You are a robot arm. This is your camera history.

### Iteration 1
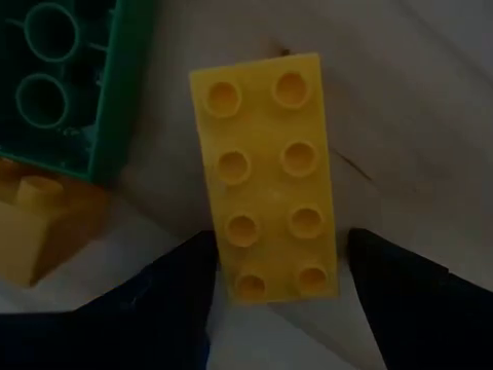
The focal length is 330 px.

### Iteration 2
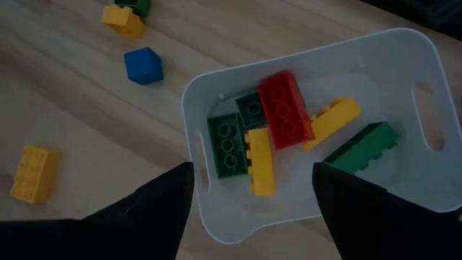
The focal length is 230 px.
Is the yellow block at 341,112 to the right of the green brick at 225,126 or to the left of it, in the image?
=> right
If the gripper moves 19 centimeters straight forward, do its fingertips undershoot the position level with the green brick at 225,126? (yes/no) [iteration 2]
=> no
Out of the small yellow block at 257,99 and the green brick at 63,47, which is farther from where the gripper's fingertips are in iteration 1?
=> the green brick
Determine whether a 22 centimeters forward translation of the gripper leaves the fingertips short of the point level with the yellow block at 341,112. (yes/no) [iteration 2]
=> no
